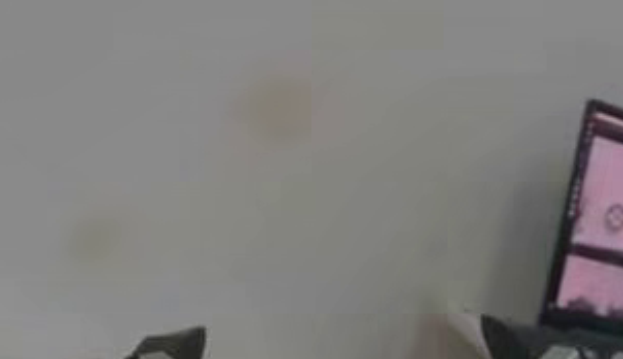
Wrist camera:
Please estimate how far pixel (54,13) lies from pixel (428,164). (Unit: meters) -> 0.424
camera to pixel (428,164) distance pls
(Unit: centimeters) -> 77.0
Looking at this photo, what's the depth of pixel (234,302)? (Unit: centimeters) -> 73.6
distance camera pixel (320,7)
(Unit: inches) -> 28.6
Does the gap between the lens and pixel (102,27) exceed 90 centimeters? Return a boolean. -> false
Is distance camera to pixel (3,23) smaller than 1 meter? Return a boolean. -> true
